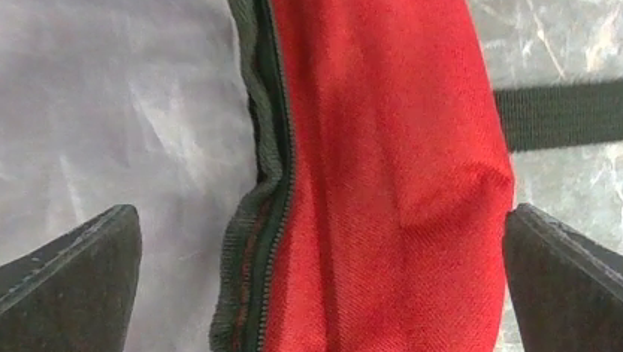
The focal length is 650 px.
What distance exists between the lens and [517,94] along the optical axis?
0.26m

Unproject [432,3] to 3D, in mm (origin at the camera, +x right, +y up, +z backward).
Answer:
(35, 50, -185)

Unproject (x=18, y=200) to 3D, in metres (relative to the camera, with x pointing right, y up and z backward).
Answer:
(-0.084, -0.007, -0.188)

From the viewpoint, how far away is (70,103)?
18.8 cm

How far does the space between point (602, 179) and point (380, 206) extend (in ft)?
0.39

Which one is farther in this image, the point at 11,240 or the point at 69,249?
the point at 11,240

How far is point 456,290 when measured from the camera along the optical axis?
194 mm

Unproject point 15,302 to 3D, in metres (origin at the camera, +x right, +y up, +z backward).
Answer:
(-0.041, -0.018, -0.092)

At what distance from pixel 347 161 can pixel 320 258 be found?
0.03 metres

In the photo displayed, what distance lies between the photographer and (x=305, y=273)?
20.3 centimetres

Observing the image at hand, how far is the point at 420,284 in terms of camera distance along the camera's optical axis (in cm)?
19.9

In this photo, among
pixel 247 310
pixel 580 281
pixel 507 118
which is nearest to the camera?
pixel 580 281

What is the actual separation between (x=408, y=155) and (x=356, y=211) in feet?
0.08

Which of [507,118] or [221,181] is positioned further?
[507,118]

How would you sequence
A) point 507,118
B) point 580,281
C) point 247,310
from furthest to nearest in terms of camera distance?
point 507,118, point 247,310, point 580,281

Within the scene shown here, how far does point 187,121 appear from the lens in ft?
0.63

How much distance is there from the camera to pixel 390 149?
7.90 inches

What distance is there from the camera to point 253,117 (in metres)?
0.20

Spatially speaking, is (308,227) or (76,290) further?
(308,227)

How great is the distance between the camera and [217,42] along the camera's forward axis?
0.19 meters

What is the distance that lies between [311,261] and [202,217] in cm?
3.7

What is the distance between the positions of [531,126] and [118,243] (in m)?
0.18

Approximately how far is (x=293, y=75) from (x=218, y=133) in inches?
1.22
